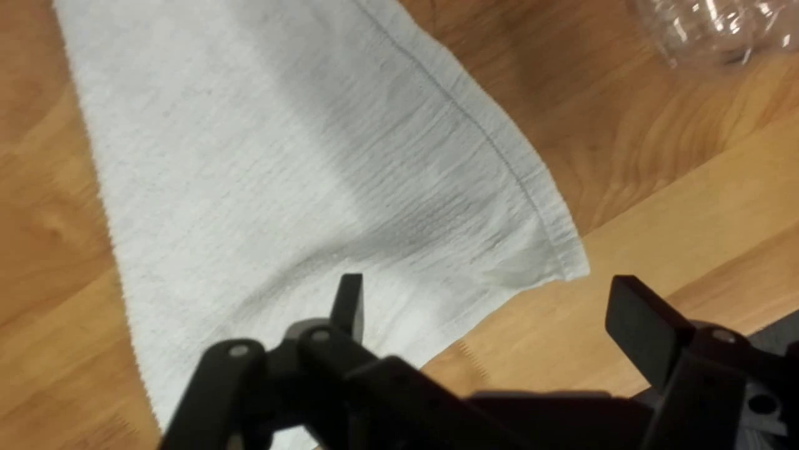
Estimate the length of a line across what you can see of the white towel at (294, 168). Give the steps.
Actual size ≈ 22.5 cm
Endpoints: (106, 214), (507, 116)
Size in pixels = √((507 − 106)² + (214 − 116)²) = 413 px
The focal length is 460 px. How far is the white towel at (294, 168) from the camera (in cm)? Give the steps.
Depth = focal length × actual size ÷ size in pixels = 460 × 22.5 ÷ 413 = 25.1 cm
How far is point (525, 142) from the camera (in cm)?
25.4
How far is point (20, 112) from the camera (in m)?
0.226
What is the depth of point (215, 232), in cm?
26.2
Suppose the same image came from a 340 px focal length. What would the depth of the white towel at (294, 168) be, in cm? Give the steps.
Depth = focal length × actual size ÷ size in pixels = 340 × 22.5 ÷ 413 = 18.5 cm
